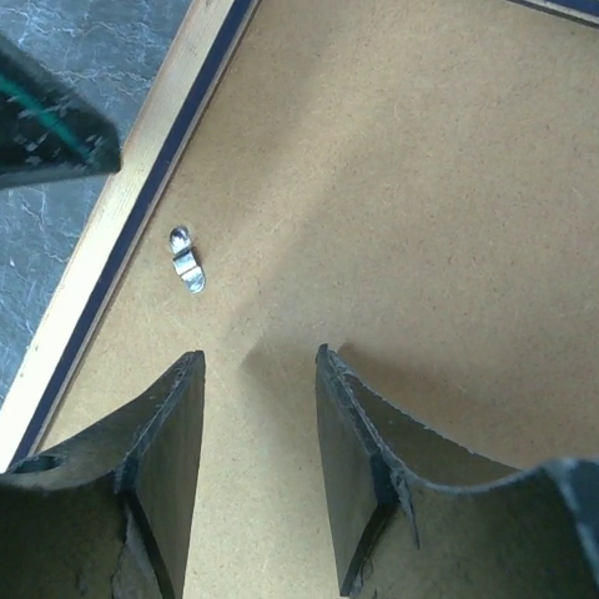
Query: The board @ column 479, row 194 — depth?
(A) 23.6 centimeters
(B) 14.3 centimeters
Result: B
Query: Estimate the straight-line distance from the gripper tips to the metal clip.
(A) 21.6 centimeters
(B) 10.5 centimeters
(C) 2.5 centimeters
(D) 5.1 centimeters
Result: D
Query: On which side, left or right, of the fingers is the board @ column 479, row 194?
(A) left
(B) right
Result: B
